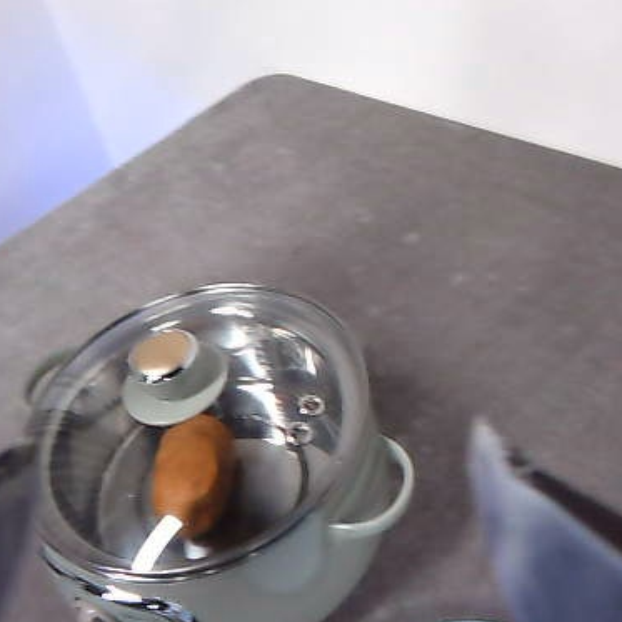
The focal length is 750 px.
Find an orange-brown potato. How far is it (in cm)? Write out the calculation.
Pixel: (194, 467)
Opposite edges: (180, 520), (209, 415)
Span in pixels = sqrt((209 - 180)^2 + (520 - 415)^2) = 109 px
Real span: about 7.7 cm
Depth = focal length * real span / span in pixels = 750 * 7.7 / 109 = 53.0 cm
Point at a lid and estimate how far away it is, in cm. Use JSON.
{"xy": [245, 354], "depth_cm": 58.0}
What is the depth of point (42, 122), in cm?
150.1
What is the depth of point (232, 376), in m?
0.590
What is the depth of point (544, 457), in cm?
57.5
